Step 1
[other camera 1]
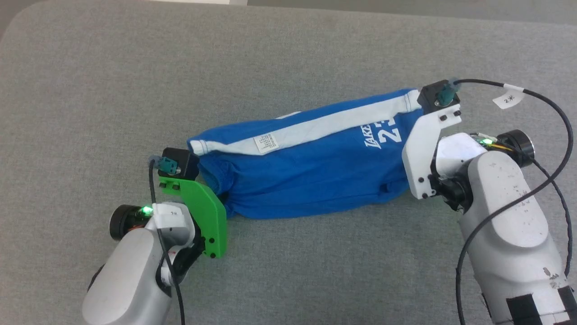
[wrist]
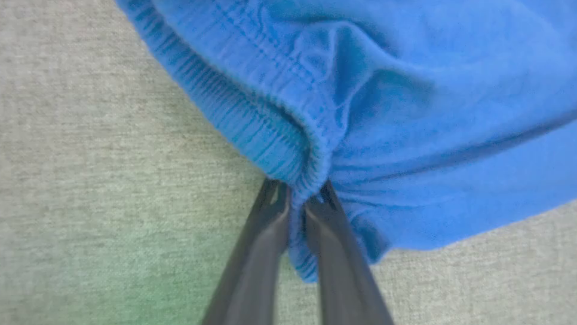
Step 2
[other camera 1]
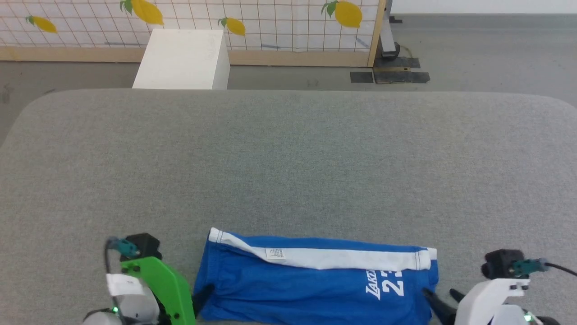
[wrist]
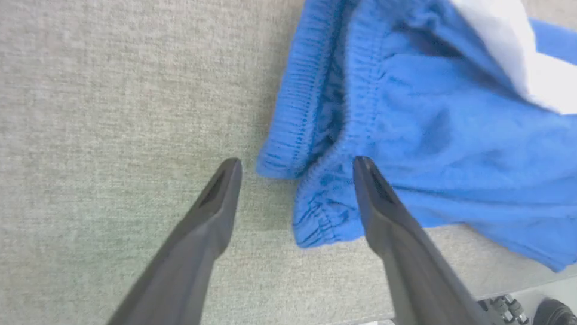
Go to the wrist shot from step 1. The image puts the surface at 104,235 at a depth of 8.9 centimetres.
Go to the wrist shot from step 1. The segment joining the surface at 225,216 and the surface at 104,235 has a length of 3.7 centimetres.
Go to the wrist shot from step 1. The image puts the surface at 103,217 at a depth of 8.8 centimetres.
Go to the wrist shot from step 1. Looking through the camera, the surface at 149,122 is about 8.9 centimetres away.
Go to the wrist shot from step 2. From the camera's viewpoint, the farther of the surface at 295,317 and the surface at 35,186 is the surface at 295,317.
